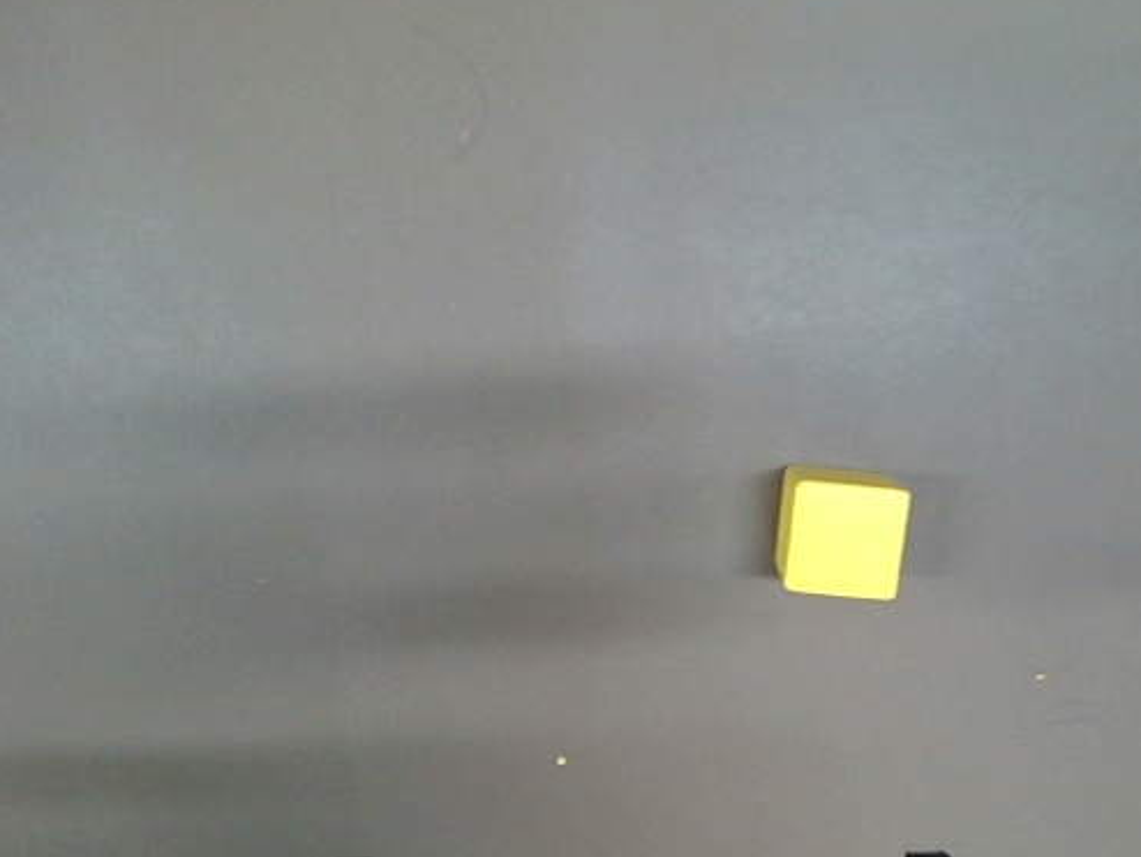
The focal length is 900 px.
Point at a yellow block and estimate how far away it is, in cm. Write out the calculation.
Location: (841, 520)
Opposite edges: (778, 526), (905, 539)
Apparent size = √((905 − 778)² + (539 − 526)²) = 128 px
Actual size ≈ 5.4 cm
Depth = focal length × actual size / apparent size = 900 × 5.4 / 128 = 38.0 cm
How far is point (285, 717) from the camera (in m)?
0.452
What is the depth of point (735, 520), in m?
0.429
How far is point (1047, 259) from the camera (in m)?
0.400
